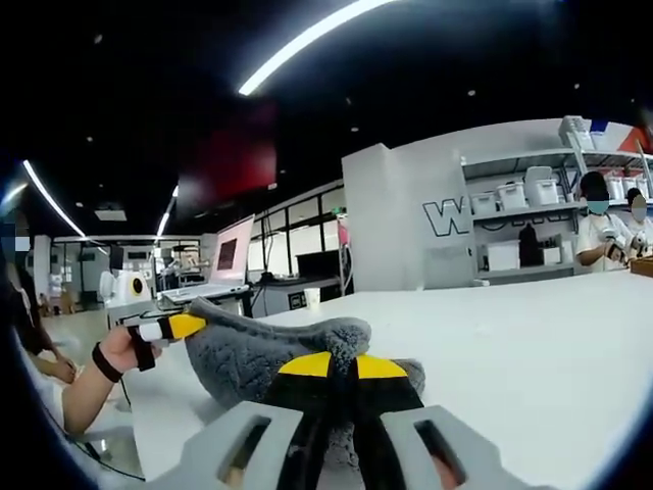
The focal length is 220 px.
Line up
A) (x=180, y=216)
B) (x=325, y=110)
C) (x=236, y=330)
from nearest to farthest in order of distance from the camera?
1. (x=236, y=330)
2. (x=180, y=216)
3. (x=325, y=110)

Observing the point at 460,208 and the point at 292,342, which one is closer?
the point at 292,342

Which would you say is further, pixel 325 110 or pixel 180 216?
pixel 325 110

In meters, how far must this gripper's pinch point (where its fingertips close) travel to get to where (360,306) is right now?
0.749

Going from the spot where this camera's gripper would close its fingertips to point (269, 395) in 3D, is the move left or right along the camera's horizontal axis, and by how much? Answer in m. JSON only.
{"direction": "left", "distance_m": 0.036}

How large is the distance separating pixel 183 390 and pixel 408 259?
2693 millimetres

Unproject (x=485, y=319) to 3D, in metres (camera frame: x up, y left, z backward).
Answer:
(-0.169, -0.382, -0.451)

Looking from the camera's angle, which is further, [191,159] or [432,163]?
[432,163]

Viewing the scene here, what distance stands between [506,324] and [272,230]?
5327 mm

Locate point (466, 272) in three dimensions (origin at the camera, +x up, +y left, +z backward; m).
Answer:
(-0.163, -1.187, -1.748)

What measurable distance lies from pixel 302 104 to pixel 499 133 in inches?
100.64

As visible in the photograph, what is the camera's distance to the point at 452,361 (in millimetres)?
287

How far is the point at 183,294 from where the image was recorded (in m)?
0.541

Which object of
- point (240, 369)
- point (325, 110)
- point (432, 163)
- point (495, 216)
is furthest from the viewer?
point (432, 163)

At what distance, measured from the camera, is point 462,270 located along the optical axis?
70.22 inches

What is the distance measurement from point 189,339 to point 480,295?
36.29 inches

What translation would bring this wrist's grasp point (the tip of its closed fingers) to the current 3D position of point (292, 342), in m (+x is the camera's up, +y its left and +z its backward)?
(-0.015, 0.048, -0.031)

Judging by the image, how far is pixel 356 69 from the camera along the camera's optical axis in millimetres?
1561

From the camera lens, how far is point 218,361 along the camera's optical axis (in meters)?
0.164

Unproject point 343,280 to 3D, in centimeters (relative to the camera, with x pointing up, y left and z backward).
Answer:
(-35.7, -6.1, -297.7)

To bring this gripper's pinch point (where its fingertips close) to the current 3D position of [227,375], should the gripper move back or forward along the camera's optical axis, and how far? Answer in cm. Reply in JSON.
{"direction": "forward", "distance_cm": 2.8}

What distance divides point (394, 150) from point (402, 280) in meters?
1.902

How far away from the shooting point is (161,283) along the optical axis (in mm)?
3884

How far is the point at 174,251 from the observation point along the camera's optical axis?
4574 mm

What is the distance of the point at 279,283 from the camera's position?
255.8cm

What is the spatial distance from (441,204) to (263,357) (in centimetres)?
286.9

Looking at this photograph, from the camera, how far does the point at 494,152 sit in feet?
6.589
